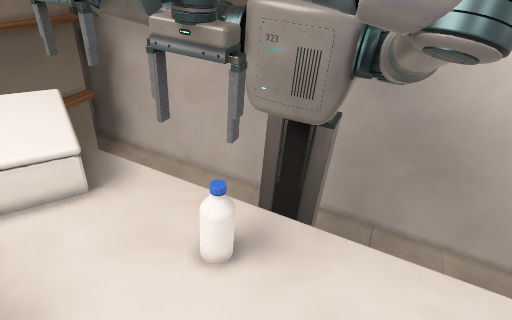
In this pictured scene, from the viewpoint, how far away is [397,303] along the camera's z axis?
0.679m

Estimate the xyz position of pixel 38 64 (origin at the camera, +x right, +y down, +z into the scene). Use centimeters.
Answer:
(-120.0, -52.7, 176.9)

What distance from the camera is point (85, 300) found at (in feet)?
2.057

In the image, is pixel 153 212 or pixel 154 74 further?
pixel 153 212

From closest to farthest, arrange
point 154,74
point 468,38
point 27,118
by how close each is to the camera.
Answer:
point 468,38, point 154,74, point 27,118

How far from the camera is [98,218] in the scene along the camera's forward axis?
81.5cm

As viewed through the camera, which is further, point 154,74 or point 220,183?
point 220,183

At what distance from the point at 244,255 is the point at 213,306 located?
0.145 m

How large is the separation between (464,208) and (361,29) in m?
1.459

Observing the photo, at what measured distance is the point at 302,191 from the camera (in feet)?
3.978

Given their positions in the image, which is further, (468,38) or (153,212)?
(153,212)

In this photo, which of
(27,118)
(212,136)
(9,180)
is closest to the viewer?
(9,180)

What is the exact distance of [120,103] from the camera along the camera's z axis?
8.087 ft

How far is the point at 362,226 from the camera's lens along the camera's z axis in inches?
79.30

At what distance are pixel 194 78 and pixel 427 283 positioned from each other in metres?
1.756

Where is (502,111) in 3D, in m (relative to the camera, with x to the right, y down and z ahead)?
(1.123, -0.221, 1.461)

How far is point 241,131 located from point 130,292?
5.066 feet

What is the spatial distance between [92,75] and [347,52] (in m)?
2.276

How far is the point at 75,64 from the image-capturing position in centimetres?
197.5

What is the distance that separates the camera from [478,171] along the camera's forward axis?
162.3 centimetres

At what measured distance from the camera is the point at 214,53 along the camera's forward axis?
17.50 inches

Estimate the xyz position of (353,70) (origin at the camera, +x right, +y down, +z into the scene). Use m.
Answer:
(0.227, -0.209, 0.747)

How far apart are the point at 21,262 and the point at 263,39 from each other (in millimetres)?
748
